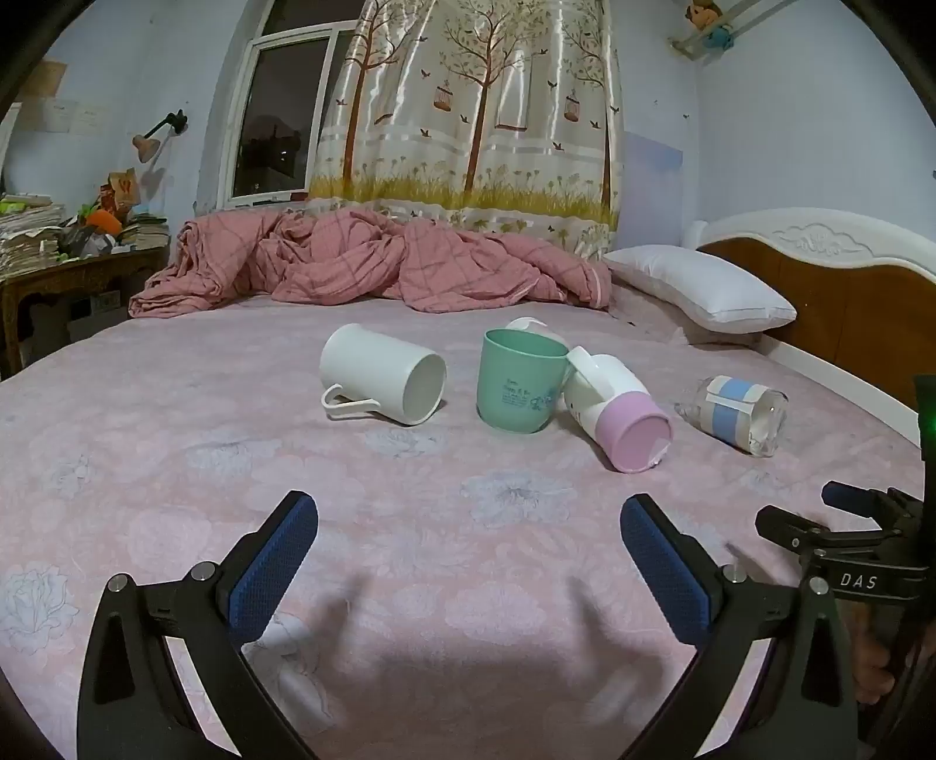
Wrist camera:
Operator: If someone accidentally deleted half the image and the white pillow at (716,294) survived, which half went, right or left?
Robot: Left
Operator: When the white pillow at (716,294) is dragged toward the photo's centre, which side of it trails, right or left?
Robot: Right
